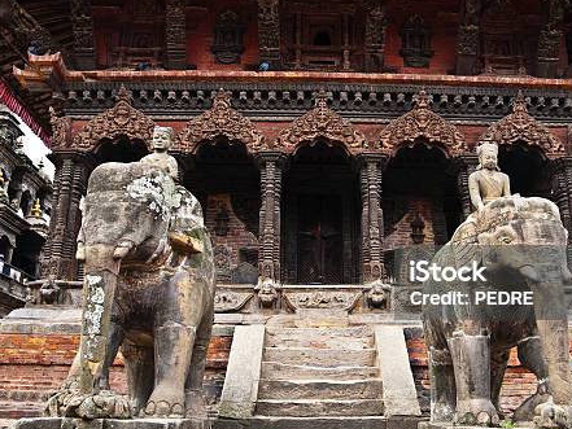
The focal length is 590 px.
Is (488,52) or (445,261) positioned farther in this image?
(488,52)

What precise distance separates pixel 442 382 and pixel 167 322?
100.0 inches

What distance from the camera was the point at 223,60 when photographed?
14.8 metres

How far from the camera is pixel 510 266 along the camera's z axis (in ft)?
15.3

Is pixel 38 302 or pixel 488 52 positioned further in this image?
pixel 488 52

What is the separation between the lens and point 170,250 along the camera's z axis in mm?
5211

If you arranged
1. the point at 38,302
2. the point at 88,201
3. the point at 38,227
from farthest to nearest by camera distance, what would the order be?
the point at 38,227
the point at 38,302
the point at 88,201

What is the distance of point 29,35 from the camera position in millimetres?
14239

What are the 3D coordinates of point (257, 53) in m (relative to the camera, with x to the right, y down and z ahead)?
(-0.71, -4.02, 14.80)

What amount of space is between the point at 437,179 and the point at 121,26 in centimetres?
901

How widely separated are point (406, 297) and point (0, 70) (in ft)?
45.3

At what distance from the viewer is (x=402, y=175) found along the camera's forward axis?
15352mm

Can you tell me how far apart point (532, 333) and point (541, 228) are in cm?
90

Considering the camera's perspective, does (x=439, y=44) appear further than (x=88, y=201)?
Yes

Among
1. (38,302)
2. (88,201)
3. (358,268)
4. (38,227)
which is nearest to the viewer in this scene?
(88,201)

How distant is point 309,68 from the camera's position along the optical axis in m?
14.6

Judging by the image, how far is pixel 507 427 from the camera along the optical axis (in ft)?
15.0

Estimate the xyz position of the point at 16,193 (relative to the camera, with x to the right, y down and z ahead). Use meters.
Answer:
(-17.70, -1.39, 40.26)

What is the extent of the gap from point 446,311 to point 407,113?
352 inches

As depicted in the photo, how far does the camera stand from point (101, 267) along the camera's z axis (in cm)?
470

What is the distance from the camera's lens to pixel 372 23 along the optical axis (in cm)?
1360

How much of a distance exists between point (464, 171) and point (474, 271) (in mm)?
8672

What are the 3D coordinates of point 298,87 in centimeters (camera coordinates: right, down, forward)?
(30, -291, 1349)
